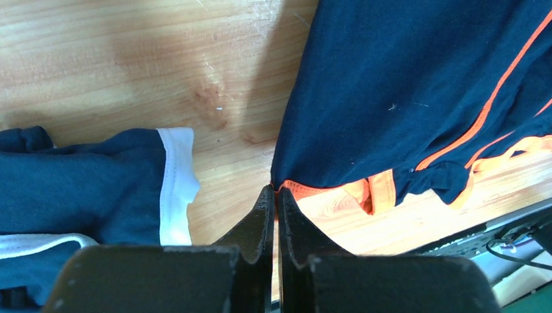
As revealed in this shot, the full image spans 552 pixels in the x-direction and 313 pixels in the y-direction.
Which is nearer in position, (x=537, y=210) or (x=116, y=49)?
(x=116, y=49)

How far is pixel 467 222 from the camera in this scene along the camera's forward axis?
38.1cm

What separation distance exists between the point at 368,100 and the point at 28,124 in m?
0.157

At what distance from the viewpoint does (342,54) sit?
0.438ft

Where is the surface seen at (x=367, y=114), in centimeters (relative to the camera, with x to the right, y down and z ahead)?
(5.3, -2.4, 16.4)

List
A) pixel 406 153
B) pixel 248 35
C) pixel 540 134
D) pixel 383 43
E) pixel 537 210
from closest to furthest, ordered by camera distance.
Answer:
1. pixel 248 35
2. pixel 383 43
3. pixel 406 153
4. pixel 540 134
5. pixel 537 210

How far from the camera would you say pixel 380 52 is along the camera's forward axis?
0.142m

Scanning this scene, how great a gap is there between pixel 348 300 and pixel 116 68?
114mm

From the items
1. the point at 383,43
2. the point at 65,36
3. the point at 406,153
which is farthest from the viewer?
the point at 406,153

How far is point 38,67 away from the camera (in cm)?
9.9

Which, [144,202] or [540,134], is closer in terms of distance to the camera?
[144,202]

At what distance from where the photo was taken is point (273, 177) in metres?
0.149

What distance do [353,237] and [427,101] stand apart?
0.165 metres

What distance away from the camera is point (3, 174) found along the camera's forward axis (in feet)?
0.329

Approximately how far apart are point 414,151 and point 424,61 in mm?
69

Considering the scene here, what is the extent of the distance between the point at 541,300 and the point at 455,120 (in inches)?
34.93

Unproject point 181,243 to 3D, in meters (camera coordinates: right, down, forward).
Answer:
(-0.049, 0.046, 0.149)

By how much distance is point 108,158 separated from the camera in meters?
0.109

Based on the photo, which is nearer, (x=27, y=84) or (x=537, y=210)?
(x=27, y=84)

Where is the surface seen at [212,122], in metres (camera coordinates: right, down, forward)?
(-0.031, -0.016, 0.139)

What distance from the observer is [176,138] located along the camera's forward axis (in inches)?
4.94

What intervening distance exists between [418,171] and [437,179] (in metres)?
0.025

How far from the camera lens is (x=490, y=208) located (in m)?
0.376
